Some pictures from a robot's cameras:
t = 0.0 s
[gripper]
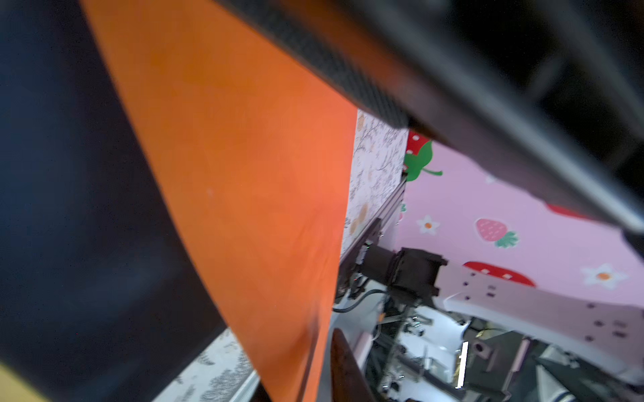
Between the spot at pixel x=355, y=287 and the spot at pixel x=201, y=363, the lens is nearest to the spot at pixel x=201, y=363.
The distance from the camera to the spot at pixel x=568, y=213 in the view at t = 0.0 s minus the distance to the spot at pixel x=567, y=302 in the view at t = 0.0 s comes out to 15.8 centimetres.
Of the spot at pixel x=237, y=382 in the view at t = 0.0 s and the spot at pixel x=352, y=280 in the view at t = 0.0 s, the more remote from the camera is the spot at pixel x=352, y=280 in the view at t = 0.0 s.
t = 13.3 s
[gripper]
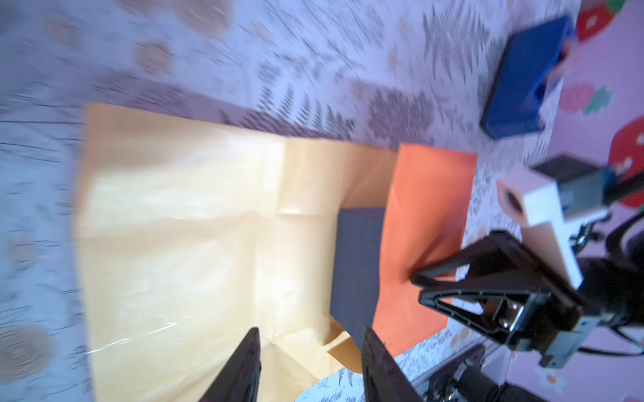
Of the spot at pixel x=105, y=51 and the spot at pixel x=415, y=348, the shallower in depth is the spot at pixel x=105, y=51.
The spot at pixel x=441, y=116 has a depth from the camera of 31.2 centimetres.
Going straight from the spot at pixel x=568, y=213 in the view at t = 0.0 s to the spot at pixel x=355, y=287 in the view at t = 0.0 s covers 43.2 centimetres.
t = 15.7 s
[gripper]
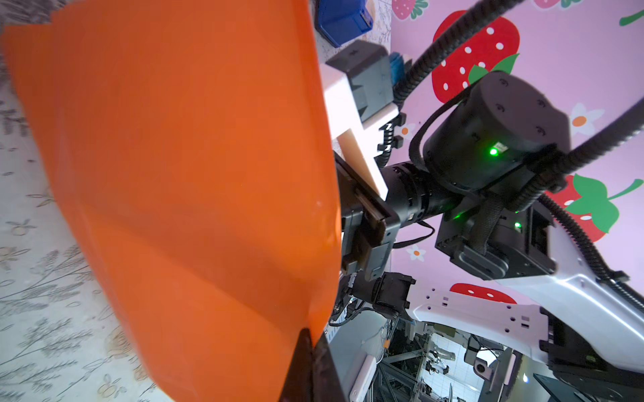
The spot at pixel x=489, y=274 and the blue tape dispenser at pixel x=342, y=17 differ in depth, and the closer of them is the spot at pixel x=489, y=274.
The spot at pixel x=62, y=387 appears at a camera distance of 16.1 centimetres.
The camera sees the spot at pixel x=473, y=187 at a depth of 15.7 centimetres.
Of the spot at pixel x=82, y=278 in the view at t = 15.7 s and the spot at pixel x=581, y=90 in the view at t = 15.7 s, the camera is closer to the spot at pixel x=82, y=278 in the view at t = 15.7 s.
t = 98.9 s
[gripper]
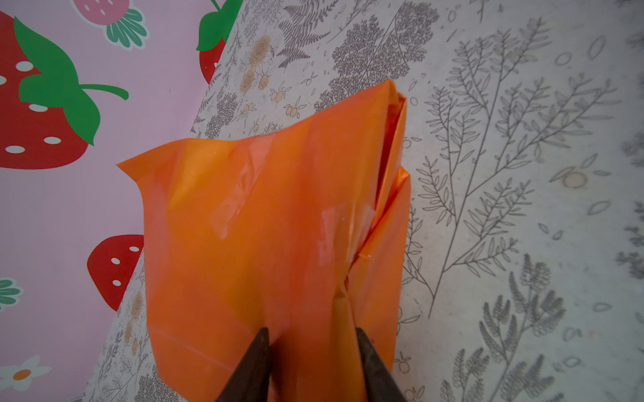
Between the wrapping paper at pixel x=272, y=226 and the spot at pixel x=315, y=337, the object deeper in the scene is the wrapping paper at pixel x=272, y=226.
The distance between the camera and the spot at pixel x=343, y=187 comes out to 8.2 centimetres.
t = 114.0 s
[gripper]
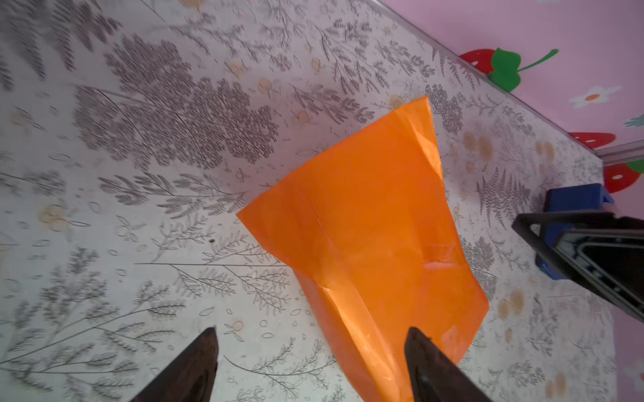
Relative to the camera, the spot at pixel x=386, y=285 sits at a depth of 15.5 centimetres.
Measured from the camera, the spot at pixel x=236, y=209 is 19.8 centimetres away.
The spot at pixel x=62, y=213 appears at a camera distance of 15.4 centimetres.
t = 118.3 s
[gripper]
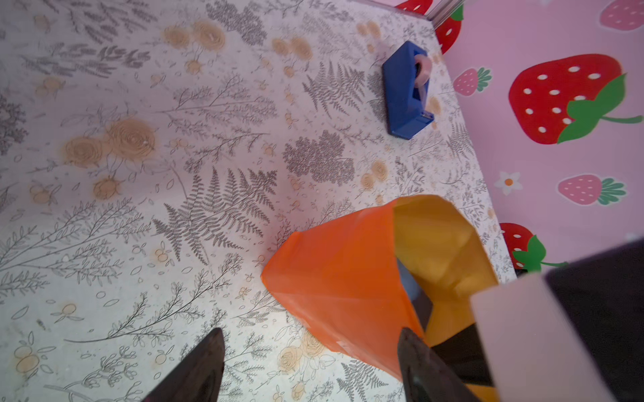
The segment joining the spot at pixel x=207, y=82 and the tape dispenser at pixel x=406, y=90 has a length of 33.5 centimetres.
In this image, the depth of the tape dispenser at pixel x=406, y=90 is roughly 41.4 centimetres.
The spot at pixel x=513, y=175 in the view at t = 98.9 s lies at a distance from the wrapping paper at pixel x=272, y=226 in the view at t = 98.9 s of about 12.6 centimetres.
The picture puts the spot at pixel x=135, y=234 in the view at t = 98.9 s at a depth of 38.0 centimetres.
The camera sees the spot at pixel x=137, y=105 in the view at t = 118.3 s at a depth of 24.7 centimetres.
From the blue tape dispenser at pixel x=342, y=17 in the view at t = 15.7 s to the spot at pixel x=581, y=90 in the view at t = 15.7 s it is 49.5 centimetres.
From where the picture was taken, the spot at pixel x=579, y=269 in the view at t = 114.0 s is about 18.0 centimetres away.
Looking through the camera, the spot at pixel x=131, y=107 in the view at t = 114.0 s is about 17.4 centimetres away.
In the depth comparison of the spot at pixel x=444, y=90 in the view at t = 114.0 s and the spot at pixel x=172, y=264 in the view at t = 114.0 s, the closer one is the spot at pixel x=172, y=264 in the view at t = 114.0 s.
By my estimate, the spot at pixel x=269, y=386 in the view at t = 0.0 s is 6.4 centimetres from the camera.
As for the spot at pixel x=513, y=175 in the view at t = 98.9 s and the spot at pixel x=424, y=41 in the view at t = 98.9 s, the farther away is the spot at pixel x=424, y=41 in the view at t = 98.9 s.
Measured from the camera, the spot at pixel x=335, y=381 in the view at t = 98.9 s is 7.2 centimetres away.
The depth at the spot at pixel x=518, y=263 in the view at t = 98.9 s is 10.9 centimetres.
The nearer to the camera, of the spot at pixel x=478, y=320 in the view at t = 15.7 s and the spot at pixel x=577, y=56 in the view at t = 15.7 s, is the spot at pixel x=478, y=320 in the view at t = 15.7 s.
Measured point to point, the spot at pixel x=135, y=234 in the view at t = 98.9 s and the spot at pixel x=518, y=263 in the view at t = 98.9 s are 48.4 centimetres apart.
